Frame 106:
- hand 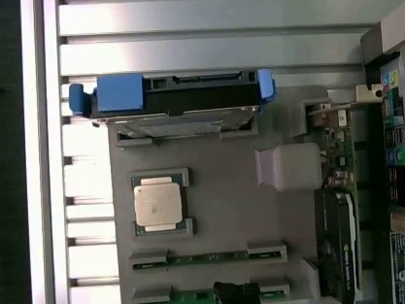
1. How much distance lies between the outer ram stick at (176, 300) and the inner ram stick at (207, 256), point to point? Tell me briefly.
About 49 mm, straight-line.
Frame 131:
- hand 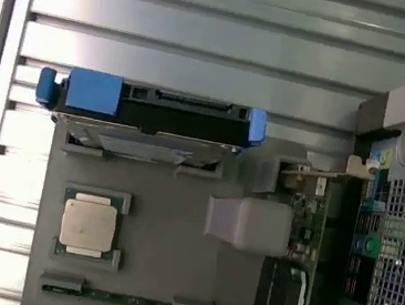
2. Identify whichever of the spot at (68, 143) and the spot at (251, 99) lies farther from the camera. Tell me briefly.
The spot at (251, 99) sits farther back.
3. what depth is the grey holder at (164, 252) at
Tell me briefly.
Roughly 361 mm from the viewpoint.
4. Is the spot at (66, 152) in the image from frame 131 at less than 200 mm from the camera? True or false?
false
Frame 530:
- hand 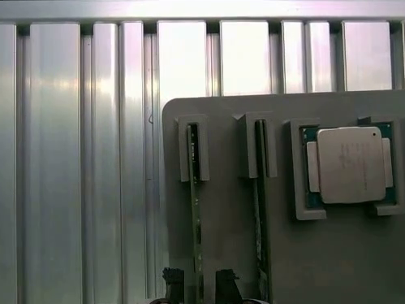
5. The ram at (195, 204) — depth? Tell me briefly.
About 174 mm.
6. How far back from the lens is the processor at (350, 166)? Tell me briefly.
About 184 mm.
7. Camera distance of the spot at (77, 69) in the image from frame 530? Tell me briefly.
Maybe 195 mm.
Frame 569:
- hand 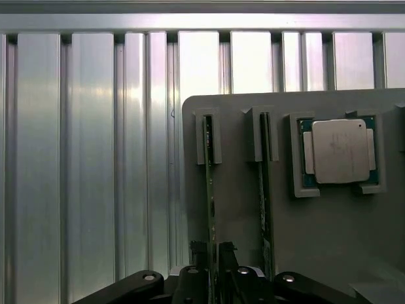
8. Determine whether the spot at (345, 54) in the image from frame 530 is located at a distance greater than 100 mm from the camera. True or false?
true
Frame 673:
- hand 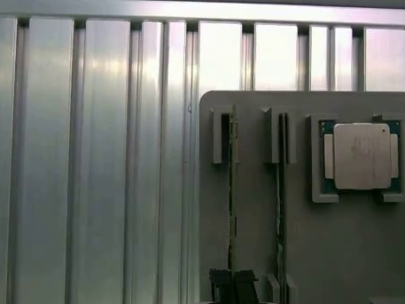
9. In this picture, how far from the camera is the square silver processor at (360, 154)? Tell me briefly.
Estimated at 221 mm.
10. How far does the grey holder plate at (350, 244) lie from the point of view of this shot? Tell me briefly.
That's 232 mm.
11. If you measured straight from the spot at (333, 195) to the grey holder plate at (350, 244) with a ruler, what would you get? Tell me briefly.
Approximately 39 mm.
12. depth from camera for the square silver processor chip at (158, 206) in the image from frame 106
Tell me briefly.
Close to 355 mm.
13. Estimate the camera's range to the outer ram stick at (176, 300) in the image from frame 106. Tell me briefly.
I'd estimate 352 mm.
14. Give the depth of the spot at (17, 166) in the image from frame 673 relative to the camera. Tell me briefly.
Maybe 245 mm.
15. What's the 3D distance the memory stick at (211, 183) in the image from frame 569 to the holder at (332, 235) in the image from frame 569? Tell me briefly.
The distance is about 95 mm.
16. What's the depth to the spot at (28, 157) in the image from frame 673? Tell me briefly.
Estimated at 244 mm.
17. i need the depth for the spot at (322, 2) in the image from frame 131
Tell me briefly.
Maybe 415 mm.
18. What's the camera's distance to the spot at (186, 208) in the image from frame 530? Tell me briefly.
Looks like 188 mm.
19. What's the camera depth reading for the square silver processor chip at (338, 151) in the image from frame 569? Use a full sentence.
The camera is 172 mm from the square silver processor chip at (338, 151) in the image from frame 569.
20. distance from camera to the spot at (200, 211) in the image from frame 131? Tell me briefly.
The depth is 371 mm.
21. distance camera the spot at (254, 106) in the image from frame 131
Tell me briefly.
Maybe 394 mm.
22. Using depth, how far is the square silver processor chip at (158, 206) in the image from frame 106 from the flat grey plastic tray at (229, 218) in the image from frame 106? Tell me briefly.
It comes to 69 mm.
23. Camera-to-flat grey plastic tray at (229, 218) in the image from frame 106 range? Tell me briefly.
The depth is 366 mm.
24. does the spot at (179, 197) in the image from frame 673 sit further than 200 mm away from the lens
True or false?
true
